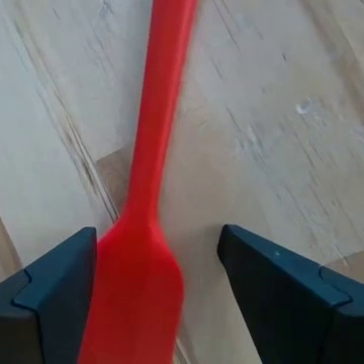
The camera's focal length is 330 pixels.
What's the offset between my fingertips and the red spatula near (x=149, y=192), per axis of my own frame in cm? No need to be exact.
Left by 1 centimeter, then up by 2 centimeters, then back by 0 centimeters.
